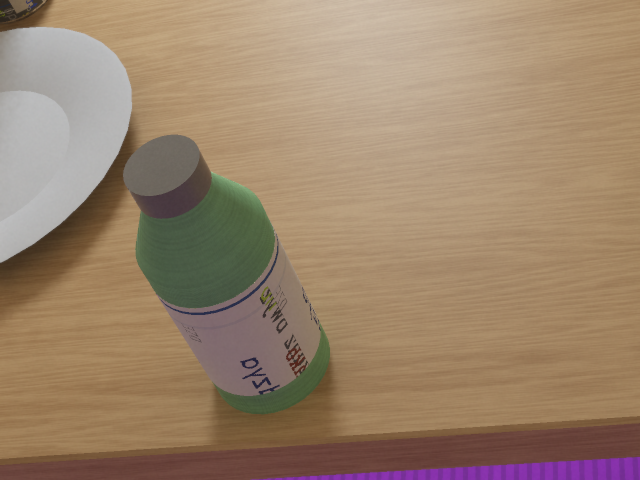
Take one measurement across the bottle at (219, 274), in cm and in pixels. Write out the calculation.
Physical size: about 5.2 cm
Opposite edges: (165, 308), (277, 238)
Size in pixels = sqrt((277 - 165)^2 + (308 - 238)^2) = 132 px
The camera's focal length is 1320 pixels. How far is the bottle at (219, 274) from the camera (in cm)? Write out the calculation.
Depth = focal length * physical size / size in pixels = 1320 * 5.2 / 132 = 52.0 cm
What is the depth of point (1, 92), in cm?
75.3
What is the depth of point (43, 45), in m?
0.754
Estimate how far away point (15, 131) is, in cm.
72.7
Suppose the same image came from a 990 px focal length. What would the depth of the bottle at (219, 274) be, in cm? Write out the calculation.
Depth = focal length * physical size / size in pixels = 990 * 5.2 / 132 = 39.0 cm
